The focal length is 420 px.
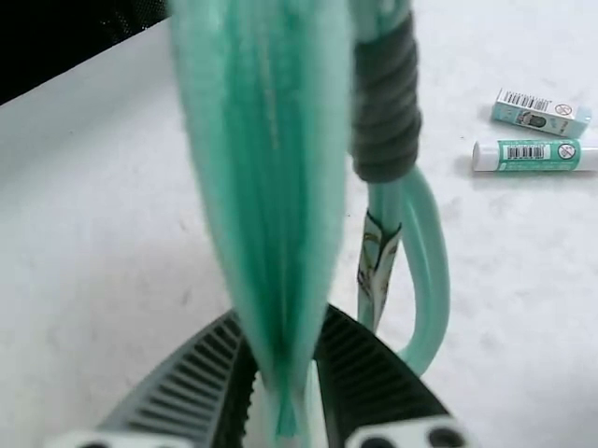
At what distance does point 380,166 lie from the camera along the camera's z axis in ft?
0.341

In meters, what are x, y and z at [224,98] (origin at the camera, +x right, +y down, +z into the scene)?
(-0.016, -0.027, 0.090)

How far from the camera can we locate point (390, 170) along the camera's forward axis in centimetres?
10.4

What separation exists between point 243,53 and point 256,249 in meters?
0.045

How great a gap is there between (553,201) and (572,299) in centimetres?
6.6

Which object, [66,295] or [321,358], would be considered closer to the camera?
[321,358]

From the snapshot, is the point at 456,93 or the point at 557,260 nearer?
the point at 557,260

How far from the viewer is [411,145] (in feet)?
0.333

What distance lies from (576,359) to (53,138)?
406 millimetres

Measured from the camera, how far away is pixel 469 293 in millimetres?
243

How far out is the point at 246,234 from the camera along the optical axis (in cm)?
10.2

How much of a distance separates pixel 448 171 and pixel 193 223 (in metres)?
0.180

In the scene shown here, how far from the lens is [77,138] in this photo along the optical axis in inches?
14.04

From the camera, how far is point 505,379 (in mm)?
218

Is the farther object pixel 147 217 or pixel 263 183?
pixel 147 217

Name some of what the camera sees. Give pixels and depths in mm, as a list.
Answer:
- grey sleeve [383,93]: 91 mm
- pouch [271,186]: 98 mm

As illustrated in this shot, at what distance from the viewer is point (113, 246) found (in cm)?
29.4

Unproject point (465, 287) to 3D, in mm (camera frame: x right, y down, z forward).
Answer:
(97, 35, 246)
